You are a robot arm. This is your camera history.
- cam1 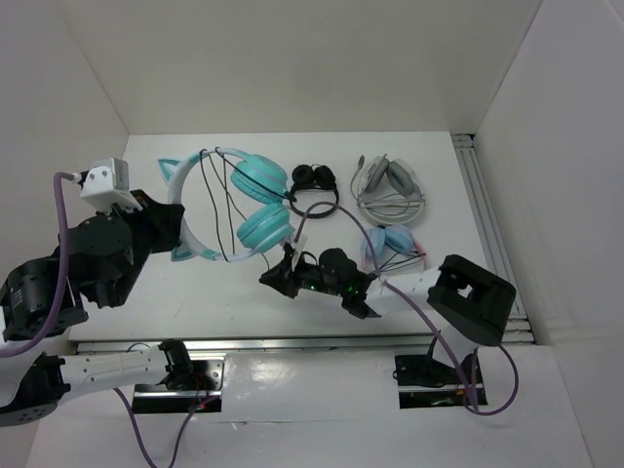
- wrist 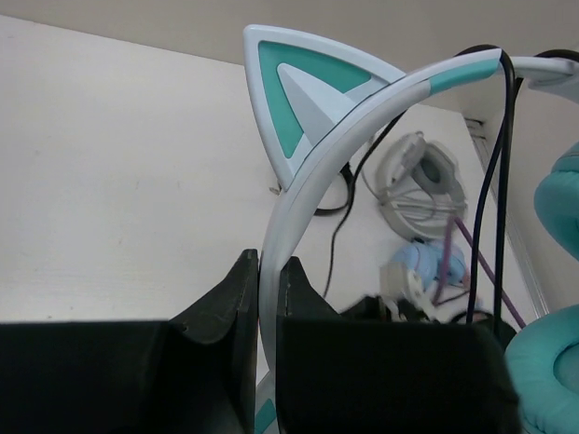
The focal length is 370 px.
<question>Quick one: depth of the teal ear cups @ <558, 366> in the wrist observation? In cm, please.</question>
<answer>15.5 centimetres</answer>
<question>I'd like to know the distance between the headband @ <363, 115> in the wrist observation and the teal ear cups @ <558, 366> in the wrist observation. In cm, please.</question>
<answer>13.9 centimetres</answer>
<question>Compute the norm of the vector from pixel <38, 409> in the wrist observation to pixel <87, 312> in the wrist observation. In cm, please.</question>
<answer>53.1 centimetres</answer>
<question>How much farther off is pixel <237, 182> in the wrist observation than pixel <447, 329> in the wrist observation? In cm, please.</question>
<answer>61.8 centimetres</answer>
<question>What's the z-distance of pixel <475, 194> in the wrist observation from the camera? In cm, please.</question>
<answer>85.7 centimetres</answer>
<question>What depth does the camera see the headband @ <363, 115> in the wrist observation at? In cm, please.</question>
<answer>11.3 centimetres</answer>
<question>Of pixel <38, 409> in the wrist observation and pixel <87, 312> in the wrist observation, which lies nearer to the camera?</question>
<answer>Pixel <38, 409> in the wrist observation</answer>
